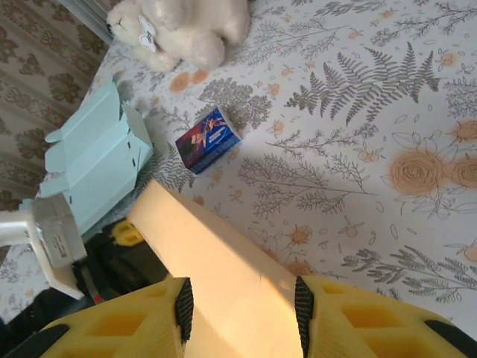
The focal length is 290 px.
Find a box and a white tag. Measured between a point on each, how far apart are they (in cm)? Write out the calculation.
Box: at (204, 143), depth ≈ 35.6 cm
White tag: at (146, 39), depth ≈ 44.0 cm
Offset in the image plane ≈ 19.7 cm
Depth offset = 44.0 - 35.6 = 8.4 cm
Distance = √(offset in the image plane² + depth offset²) = √(19.7² + 8.4²) = 21.4 cm
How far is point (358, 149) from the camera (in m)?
0.292
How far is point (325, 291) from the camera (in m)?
0.079
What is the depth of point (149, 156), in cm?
41.5
